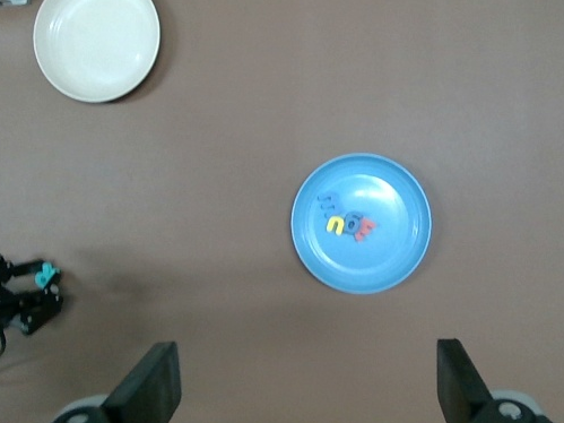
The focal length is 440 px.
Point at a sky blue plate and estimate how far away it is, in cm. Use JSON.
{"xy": [362, 214], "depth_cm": 63.8}
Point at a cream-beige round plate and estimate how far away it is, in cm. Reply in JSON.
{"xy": [95, 24], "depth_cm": 67.2}
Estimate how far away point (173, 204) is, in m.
0.662
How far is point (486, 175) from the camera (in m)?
0.631
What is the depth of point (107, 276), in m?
0.668
